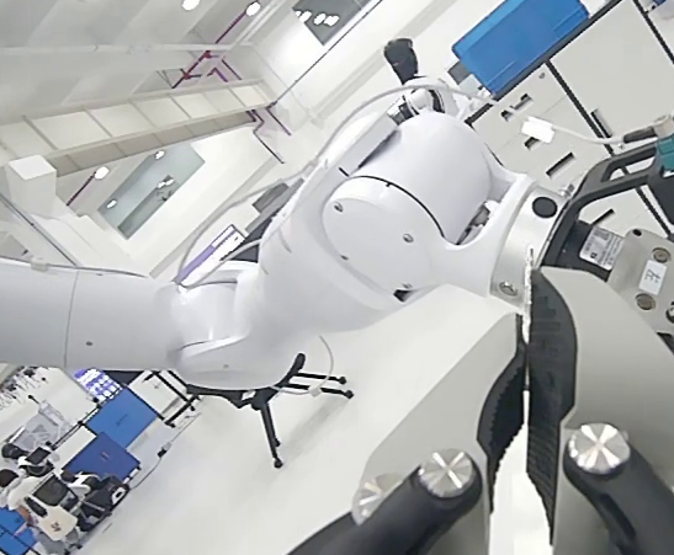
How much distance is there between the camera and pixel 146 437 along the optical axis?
18.562 ft

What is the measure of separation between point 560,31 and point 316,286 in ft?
6.292

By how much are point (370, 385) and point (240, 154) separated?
3.471m

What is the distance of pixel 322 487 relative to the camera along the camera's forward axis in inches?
114.98

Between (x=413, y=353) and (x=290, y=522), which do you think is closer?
(x=290, y=522)

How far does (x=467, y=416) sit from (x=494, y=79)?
217.0 cm

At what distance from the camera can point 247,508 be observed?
3487 mm

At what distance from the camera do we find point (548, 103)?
6.634 feet

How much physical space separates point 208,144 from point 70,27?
1465mm

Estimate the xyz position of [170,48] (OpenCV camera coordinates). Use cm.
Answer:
(-160.7, -231.0, 648.9)

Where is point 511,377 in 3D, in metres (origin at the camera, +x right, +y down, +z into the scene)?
(0.032, 0.018, 0.104)

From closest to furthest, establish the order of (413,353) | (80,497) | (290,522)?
(290,522) < (413,353) < (80,497)

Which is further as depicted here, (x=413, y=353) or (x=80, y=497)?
(x=80, y=497)

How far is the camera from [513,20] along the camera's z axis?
197.1 centimetres

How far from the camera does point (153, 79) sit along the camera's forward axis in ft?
21.917

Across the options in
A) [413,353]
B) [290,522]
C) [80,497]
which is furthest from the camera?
[80,497]

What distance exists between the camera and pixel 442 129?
36.1 cm

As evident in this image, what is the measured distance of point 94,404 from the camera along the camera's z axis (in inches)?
215.95

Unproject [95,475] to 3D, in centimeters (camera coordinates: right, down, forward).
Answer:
(-192.7, 160.2, 522.1)

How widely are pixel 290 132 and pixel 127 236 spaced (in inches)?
76.89

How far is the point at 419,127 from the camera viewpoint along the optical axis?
365mm
